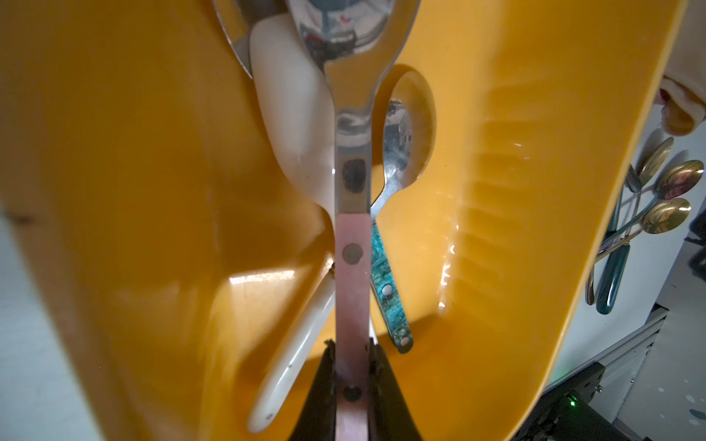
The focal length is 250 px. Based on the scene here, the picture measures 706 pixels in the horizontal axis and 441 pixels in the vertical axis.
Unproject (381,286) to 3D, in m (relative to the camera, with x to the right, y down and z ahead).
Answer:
(0.016, 0.036, 0.135)

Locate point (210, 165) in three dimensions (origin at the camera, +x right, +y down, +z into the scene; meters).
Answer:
(-0.055, -0.018, 0.096)

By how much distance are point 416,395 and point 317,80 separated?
171 millimetres

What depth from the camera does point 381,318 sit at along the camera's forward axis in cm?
15.5

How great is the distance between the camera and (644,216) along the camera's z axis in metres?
0.257

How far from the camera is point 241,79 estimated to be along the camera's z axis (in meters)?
0.091

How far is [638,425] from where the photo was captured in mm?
501

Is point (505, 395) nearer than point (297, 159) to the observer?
No

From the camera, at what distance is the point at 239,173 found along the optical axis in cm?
10.1

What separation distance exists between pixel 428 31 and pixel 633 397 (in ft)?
2.587

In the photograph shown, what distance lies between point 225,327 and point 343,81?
11.3 cm

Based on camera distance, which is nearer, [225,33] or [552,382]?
[225,33]

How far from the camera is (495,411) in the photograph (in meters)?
0.137

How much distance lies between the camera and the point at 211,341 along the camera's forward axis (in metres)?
0.114

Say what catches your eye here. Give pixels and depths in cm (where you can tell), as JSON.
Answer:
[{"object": "pink-handled spoon", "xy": [351, 244], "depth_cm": 7.2}, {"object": "glossy yellow storage box", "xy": [134, 153]}, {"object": "marbled teal-handled spoon", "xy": [386, 279], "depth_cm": 13.5}, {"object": "smooth white ceramic spoon", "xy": [291, 126], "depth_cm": 8.5}]

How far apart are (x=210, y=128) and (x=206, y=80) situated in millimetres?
15

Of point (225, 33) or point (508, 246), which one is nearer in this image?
point (225, 33)

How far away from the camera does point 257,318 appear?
0.124 metres
